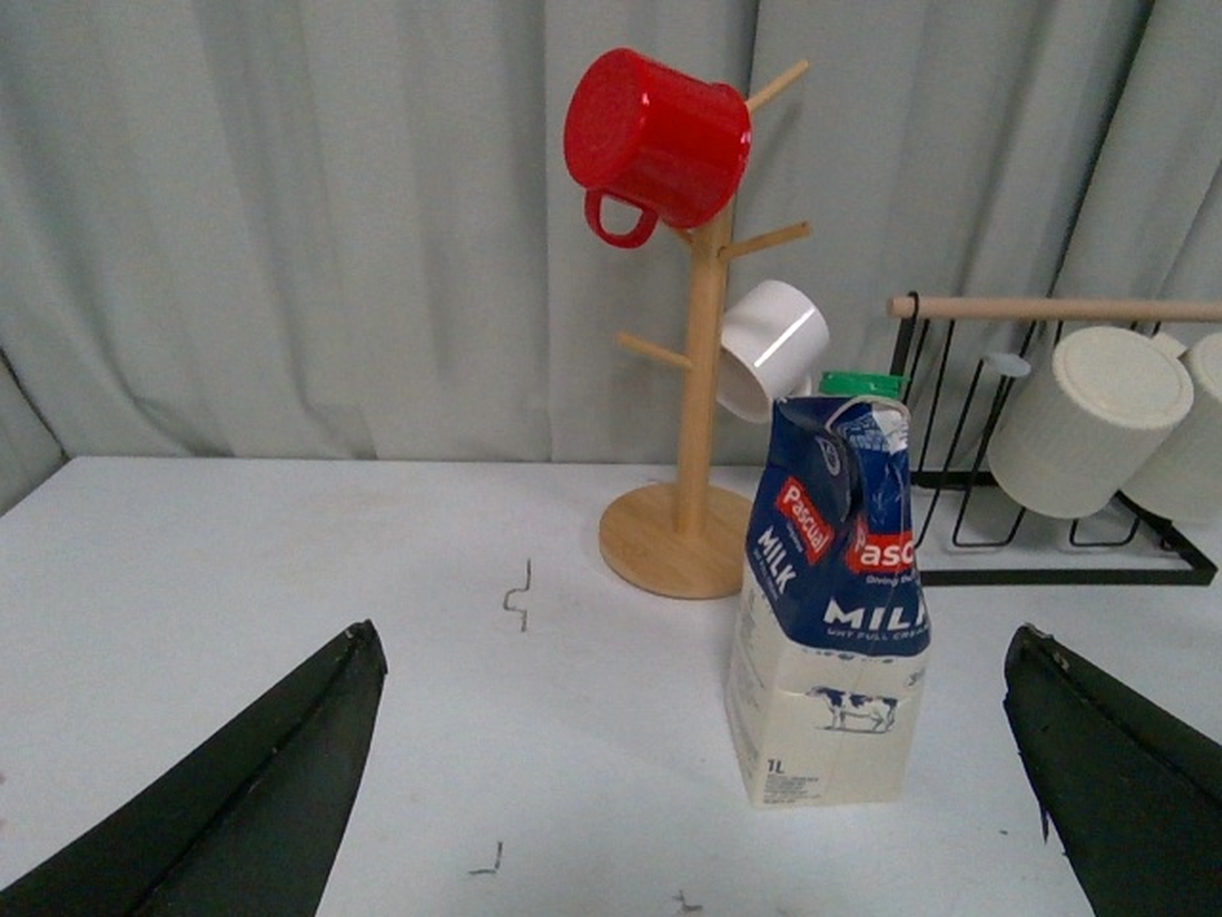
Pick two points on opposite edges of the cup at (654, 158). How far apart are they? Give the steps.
Actual size ~ 9.0 cm
Opposite edges: (566, 126), (736, 189)
Apparent size = sqrt((736 - 566)**2 + (189 - 126)**2) = 181 px
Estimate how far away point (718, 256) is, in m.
0.424
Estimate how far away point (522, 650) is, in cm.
45.4
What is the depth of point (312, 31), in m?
0.430
